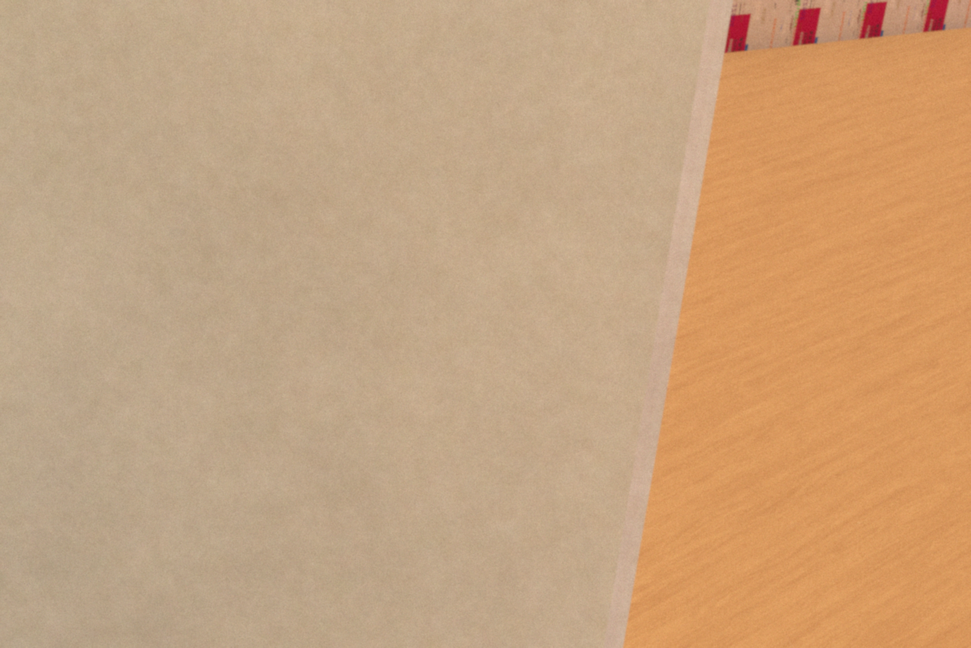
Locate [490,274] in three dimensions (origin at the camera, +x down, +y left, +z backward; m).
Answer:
(-0.007, -0.001, -0.265)

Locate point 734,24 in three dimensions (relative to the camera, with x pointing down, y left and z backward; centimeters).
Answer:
(-61.5, -51.2, -369.6)

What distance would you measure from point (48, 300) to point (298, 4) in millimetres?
60

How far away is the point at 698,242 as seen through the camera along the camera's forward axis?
2748 millimetres

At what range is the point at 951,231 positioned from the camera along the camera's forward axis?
2912 millimetres

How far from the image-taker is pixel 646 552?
1.93 metres

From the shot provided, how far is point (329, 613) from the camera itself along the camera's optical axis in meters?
0.29

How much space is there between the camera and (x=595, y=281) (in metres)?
0.27

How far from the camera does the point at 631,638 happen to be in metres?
1.78

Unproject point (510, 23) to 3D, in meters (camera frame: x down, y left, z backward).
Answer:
(-0.042, -0.003, -0.249)

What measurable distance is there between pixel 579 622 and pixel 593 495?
24 millimetres

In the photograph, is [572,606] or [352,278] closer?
[352,278]

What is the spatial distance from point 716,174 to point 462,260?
2811 mm

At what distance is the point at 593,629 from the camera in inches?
11.43

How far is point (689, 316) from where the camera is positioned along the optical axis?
2.50 metres

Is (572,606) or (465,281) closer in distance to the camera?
(465,281)

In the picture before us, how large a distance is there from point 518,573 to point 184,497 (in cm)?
5.4

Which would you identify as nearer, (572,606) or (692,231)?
(692,231)

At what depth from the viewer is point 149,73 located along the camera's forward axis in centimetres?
25.4

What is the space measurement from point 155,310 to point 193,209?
18 mm
